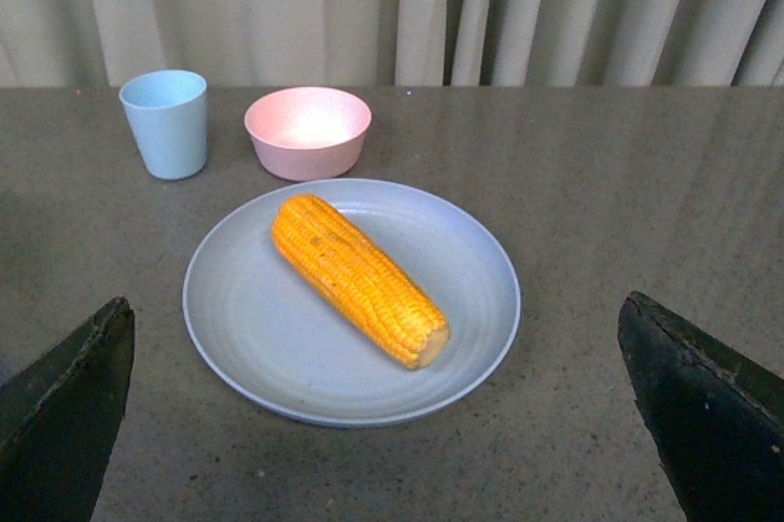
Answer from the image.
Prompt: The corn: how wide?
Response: roughly 4.7cm

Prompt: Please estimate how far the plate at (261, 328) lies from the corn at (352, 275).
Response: roughly 7.3cm

